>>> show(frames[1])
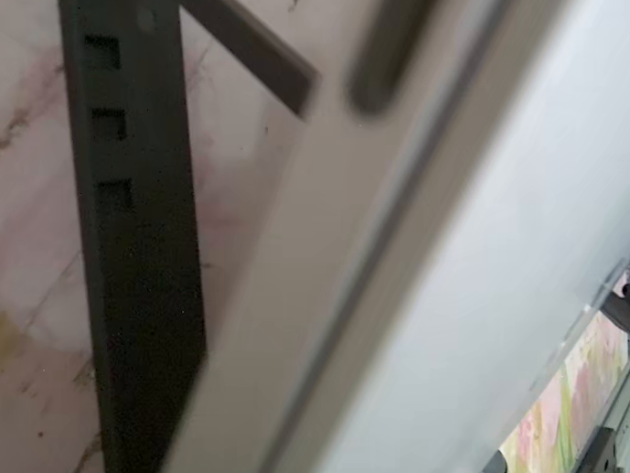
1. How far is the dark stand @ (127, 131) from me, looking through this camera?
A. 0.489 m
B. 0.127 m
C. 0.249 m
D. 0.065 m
B
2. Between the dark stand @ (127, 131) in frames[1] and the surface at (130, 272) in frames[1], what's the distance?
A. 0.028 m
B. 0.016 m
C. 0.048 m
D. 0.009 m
A
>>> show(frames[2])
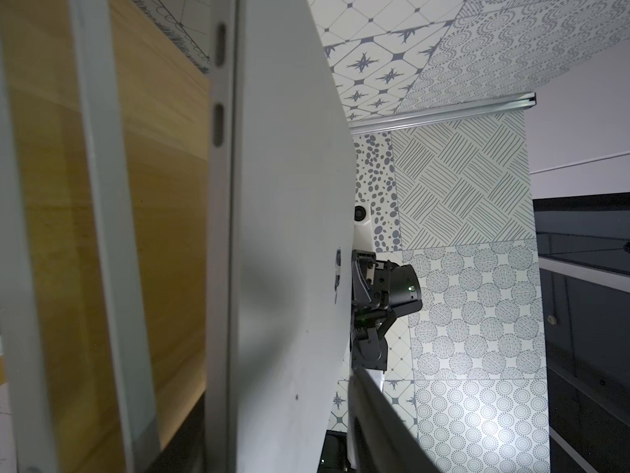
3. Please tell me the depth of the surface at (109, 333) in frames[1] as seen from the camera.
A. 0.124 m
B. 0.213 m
A
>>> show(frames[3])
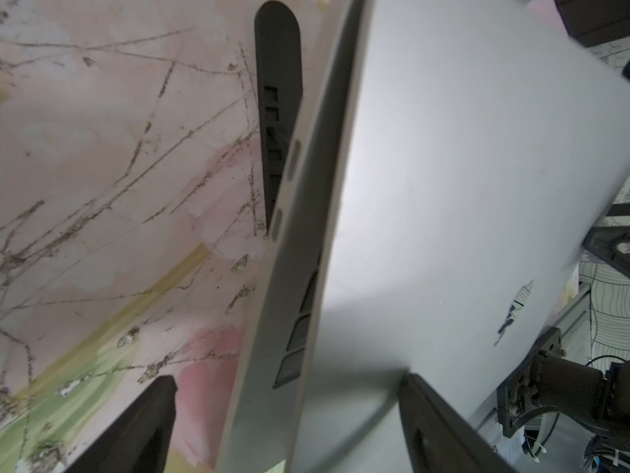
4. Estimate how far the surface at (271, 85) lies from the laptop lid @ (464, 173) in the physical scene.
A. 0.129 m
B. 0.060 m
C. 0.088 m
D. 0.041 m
A
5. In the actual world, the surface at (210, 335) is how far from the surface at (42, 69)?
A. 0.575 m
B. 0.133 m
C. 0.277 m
B
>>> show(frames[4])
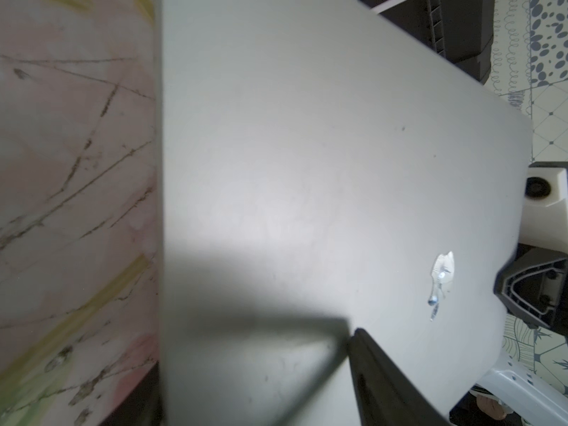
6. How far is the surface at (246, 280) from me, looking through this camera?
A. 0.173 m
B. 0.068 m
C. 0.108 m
B
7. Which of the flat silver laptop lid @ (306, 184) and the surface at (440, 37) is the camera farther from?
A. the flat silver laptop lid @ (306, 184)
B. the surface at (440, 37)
B
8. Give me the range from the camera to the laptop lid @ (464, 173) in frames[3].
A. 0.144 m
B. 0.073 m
B
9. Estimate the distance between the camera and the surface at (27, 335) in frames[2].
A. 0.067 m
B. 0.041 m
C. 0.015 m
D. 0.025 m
A
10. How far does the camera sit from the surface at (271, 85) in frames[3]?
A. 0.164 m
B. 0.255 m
A
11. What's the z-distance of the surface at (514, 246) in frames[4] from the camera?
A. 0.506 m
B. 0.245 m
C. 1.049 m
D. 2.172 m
B
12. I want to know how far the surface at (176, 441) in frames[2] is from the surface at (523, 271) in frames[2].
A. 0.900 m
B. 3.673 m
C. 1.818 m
A
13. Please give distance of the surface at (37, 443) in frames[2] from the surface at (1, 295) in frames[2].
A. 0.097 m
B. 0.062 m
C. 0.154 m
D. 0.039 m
D
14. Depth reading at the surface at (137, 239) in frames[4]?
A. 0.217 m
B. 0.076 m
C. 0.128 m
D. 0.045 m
C
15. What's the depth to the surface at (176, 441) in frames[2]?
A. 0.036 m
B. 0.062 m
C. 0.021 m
B
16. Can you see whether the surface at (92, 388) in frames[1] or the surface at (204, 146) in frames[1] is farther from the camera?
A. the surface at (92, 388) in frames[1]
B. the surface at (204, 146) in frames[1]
B
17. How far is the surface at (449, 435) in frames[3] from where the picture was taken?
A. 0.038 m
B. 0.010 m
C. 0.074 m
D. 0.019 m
C
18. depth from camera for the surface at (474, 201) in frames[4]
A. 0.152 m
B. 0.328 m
A
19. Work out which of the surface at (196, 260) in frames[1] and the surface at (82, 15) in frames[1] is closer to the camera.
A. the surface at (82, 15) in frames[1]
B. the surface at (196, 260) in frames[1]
A
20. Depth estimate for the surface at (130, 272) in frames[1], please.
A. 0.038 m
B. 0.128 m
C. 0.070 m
B
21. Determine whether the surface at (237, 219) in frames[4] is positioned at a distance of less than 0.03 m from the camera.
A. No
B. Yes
A
